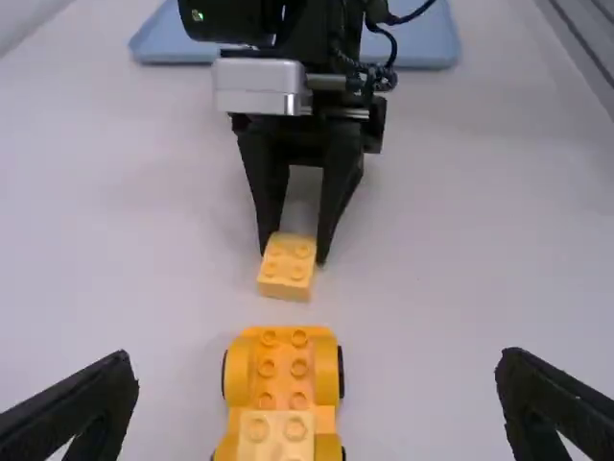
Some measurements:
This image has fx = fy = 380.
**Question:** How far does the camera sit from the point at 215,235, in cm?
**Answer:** I'd estimate 27.2 cm.

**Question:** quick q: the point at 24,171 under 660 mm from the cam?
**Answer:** Yes.

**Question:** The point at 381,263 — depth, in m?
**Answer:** 0.254 m or so.

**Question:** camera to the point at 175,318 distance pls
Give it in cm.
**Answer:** Around 23.2 cm.

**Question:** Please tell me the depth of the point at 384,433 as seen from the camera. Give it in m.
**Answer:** 0.190 m or so.

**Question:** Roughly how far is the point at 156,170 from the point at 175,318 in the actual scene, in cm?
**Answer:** I'd say 14.4 cm.

